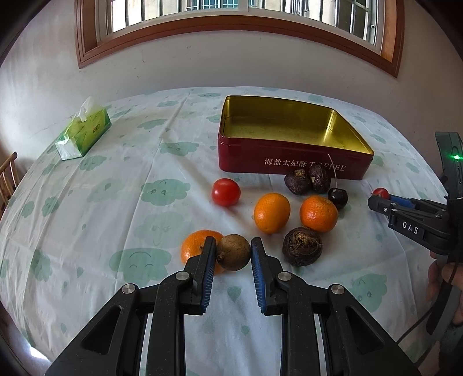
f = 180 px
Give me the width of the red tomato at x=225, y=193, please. 3.0 centimeters
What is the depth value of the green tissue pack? 27.1 centimeters
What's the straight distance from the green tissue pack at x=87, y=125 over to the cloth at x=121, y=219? 27.6 centimeters
